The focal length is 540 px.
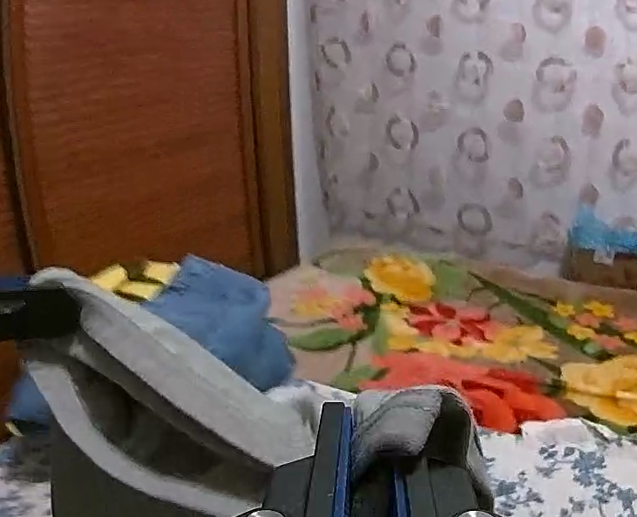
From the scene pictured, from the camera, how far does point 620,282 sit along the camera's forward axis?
5.502 feet

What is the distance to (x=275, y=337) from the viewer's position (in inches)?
21.14

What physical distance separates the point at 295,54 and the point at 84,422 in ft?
7.92

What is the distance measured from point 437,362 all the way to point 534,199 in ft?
3.98

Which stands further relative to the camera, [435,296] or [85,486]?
[435,296]

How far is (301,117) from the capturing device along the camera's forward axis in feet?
8.01

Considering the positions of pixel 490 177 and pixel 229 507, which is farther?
pixel 490 177

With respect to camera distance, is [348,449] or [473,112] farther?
[473,112]

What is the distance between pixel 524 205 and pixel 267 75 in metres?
1.13

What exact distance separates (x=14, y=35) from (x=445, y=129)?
5.523 feet

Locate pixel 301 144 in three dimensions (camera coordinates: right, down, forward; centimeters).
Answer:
(-8.0, -52.4, 249.6)

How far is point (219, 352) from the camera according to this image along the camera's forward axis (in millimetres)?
481

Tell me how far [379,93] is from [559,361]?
1524 mm

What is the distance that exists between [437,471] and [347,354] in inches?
38.97

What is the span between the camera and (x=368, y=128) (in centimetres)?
230.4

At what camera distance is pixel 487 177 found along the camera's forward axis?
2079mm

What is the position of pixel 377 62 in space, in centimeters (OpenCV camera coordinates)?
(23.7, -82.7, 219.0)

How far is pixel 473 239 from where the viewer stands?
85.87 inches

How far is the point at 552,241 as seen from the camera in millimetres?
2003

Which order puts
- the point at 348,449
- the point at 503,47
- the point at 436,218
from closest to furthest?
the point at 348,449 < the point at 503,47 < the point at 436,218

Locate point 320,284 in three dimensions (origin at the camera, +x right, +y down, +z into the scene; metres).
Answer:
(0.004, 0.065, 1.395)

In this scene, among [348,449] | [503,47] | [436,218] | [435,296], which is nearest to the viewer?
[348,449]

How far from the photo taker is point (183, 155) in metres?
1.24
